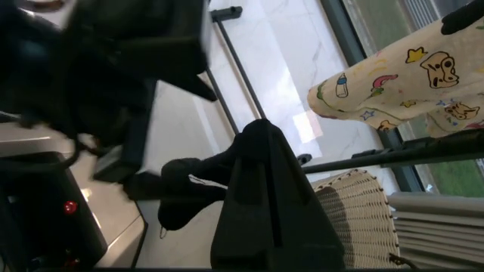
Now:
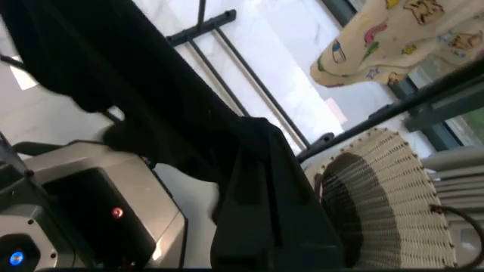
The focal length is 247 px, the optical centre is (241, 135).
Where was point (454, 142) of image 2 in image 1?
[418, 186]
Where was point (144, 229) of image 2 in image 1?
[97, 228]
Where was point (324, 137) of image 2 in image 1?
[301, 157]
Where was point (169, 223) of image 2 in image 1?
[126, 226]
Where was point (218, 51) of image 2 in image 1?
[215, 47]
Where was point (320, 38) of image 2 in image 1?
[318, 56]
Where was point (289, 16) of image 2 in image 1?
[294, 27]
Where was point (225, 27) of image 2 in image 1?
[227, 23]
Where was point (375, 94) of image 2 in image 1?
[358, 124]
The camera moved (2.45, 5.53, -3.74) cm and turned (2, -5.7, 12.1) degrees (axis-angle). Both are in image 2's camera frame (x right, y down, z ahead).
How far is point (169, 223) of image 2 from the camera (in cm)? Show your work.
In image 1: (126, 226)
Lens distortion: small
Without the rotation = (126, 226) rotated by (-2, 5.7, -12.1) degrees = (175, 252)
Disparity in y = 252 − 223 = 29 px
Pixels from centre = 252 − 135 = 117 px
Depth = (focal length × move down − pixels from centre × move ahead) / disparity = (247 × 5.53 − 117 × (-3.74)) / 29 = (1365.91 − (-437.58)) / 29 = 1803.49 / 29 = 62.2 cm
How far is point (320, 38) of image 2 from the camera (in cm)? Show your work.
In image 1: (318, 56)
Lens distortion: small
Without the rotation = (318, 56) rotated by (-2, 5.7, -12.1) degrees = (327, 46)
Disparity in y = 46 − 38 = 8 px, too small to triangulate
Depth ≈ 124.5 cm
